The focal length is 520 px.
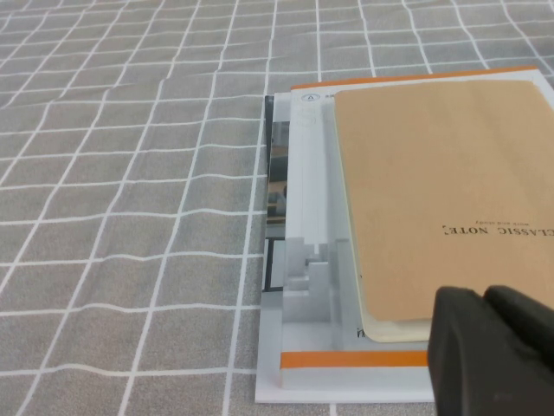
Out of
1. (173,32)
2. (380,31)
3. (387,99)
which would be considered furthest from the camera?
(173,32)

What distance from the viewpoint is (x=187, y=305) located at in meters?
0.301

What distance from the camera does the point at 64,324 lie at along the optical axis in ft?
0.987

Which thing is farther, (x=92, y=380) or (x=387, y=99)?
(x=387, y=99)

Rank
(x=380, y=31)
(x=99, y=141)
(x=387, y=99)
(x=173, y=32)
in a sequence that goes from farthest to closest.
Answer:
(x=173, y=32), (x=380, y=31), (x=99, y=141), (x=387, y=99)

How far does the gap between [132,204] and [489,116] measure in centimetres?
25.3

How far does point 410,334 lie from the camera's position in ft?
0.814

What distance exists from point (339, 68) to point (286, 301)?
286mm

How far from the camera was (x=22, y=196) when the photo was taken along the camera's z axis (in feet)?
1.298

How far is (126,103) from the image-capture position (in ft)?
1.601

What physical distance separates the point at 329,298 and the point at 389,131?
13.5 centimetres

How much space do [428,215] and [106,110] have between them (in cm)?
32.0

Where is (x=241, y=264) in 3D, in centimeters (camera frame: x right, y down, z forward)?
(-1.8, 3.0, 32.1)

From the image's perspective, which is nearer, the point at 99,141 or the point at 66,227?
the point at 66,227

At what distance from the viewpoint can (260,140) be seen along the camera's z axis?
1.381 ft

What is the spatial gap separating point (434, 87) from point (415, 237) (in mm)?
154

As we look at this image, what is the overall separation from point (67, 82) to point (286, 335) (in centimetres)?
39.4

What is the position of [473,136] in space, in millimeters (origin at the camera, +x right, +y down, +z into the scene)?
(128, -50, 337)

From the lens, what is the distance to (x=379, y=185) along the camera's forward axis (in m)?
0.312

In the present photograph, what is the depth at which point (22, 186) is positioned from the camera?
405mm

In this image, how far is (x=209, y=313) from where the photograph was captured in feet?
0.969

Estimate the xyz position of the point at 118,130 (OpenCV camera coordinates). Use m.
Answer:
(-0.132, -0.073, 0.454)

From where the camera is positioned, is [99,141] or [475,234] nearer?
[475,234]
